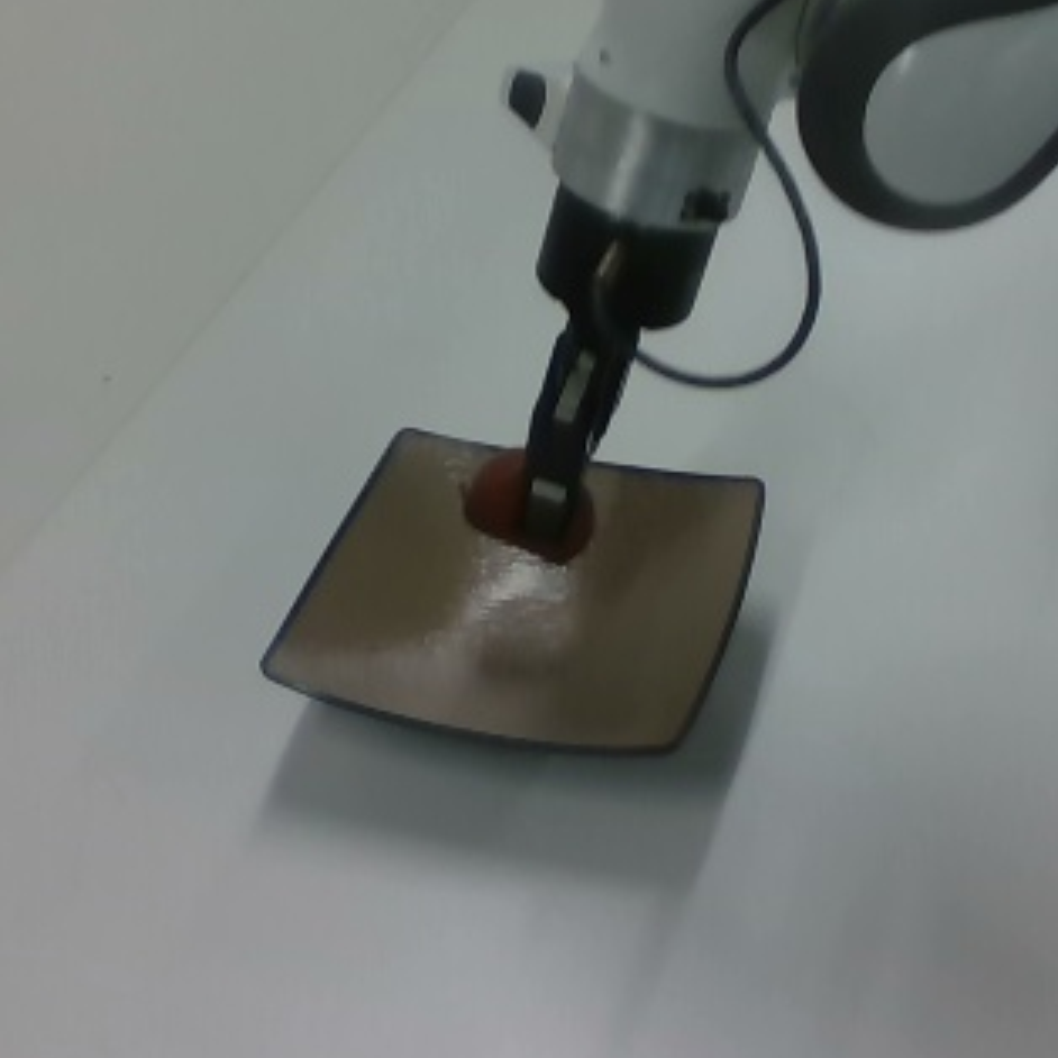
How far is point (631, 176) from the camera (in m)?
0.86
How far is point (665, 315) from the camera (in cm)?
90.7
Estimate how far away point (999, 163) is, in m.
0.76
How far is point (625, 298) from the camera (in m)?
0.90
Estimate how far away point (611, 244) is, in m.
0.89
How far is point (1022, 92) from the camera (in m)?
0.75
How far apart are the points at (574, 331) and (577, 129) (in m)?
0.09
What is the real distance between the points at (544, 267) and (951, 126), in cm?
22.3
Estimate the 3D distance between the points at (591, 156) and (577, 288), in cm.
6.2
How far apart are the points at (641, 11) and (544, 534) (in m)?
0.26
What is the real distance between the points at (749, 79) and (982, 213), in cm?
12.1
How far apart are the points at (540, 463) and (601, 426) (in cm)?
3.3
